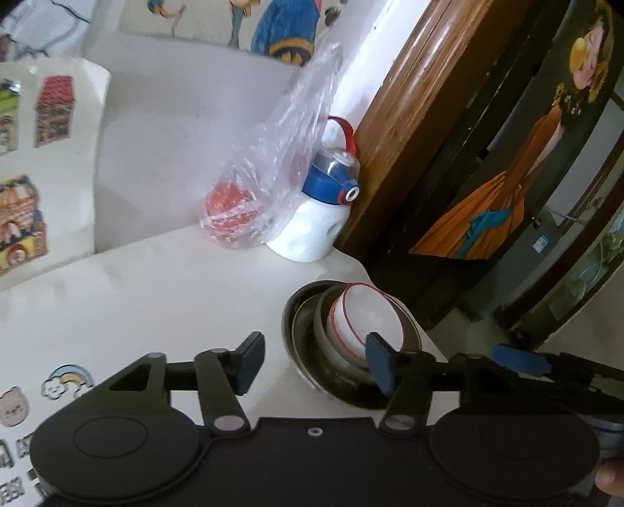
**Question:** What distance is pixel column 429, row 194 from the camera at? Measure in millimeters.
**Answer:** It's roughly 613mm from the lens.

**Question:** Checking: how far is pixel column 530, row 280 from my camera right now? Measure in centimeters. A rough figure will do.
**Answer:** Estimated at 183cm.

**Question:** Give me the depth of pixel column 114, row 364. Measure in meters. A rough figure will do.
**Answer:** Depth: 0.21m.

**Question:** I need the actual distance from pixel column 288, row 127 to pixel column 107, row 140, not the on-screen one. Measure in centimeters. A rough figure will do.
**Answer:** About 18cm.

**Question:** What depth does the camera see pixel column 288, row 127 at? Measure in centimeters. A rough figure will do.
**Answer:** About 27cm.

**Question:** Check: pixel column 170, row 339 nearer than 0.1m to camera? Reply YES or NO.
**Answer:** NO.

